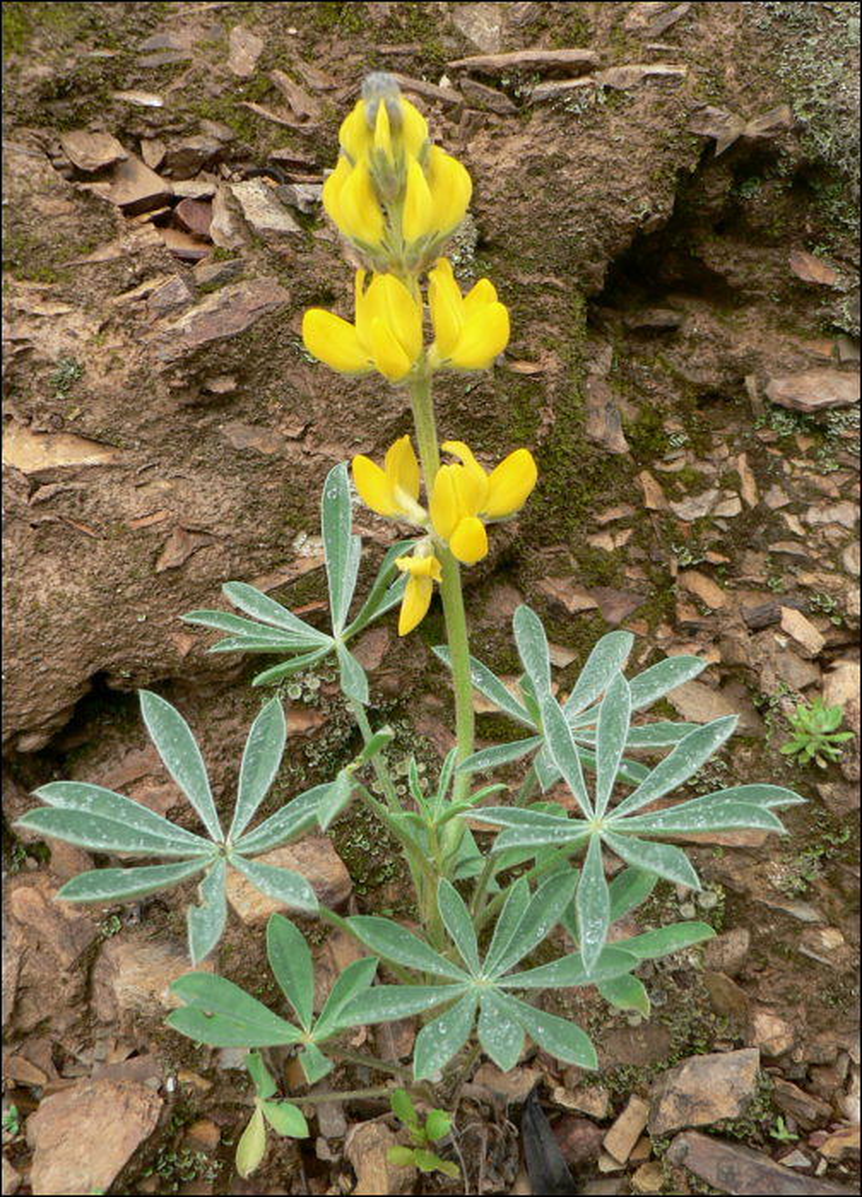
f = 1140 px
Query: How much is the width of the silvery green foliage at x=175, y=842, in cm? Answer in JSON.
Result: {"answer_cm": 7.6}
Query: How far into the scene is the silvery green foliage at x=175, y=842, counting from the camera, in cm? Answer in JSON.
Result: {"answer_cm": 29.1}
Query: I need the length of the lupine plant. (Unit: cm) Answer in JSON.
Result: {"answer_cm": 27.4}
